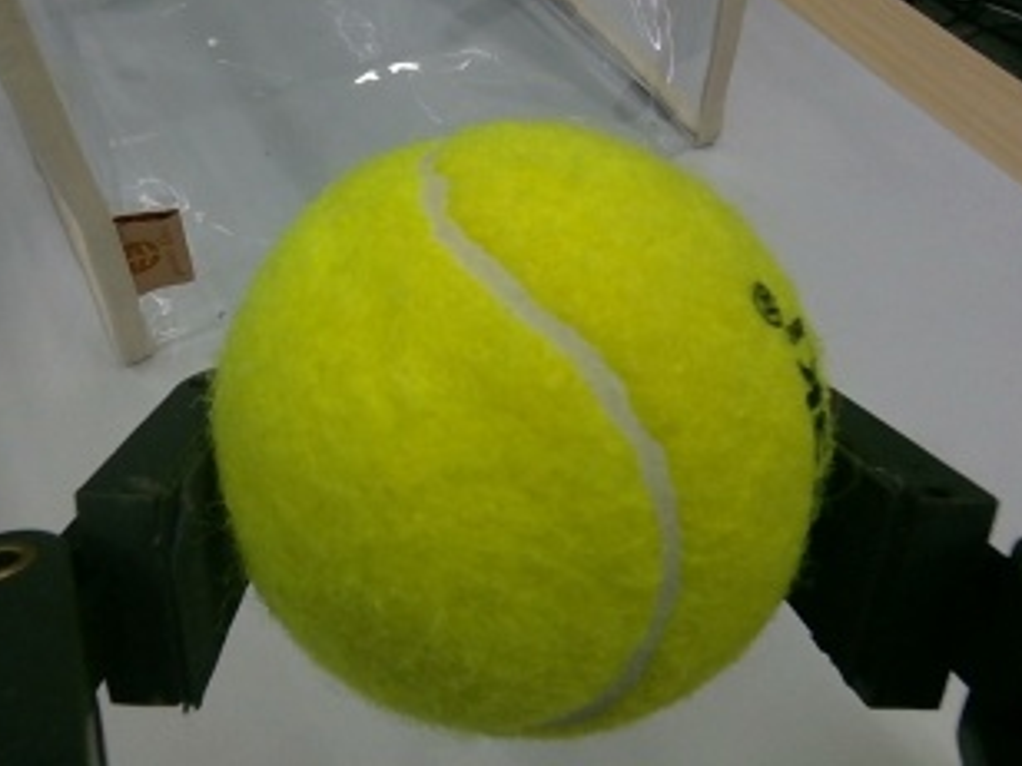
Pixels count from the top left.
If the tennis ball at <522, 409> and the small brown label at <150, 230> were accidentally swapped, on which side of the small brown label at <150, 230> would the tennis ball at <522, 409> then be, right or left?
(A) right
(B) left
(B)
For someone standing across from the camera and looking straight back at it, is the tennis ball at <522, 409> to the right or left of the small brown label at <150, 230>?
(A) left
(B) right
(A)
If both were identical tools, which would look larger to this wrist camera, the small brown label at <150, 230> or the tennis ball at <522, 409>?
(A) the small brown label
(B) the tennis ball
(B)
If this image were a map with north pointing down, which of the small brown label at <150, 230> or the tennis ball at <522, 409> would lie further north?
(A) the tennis ball
(B) the small brown label
(A)
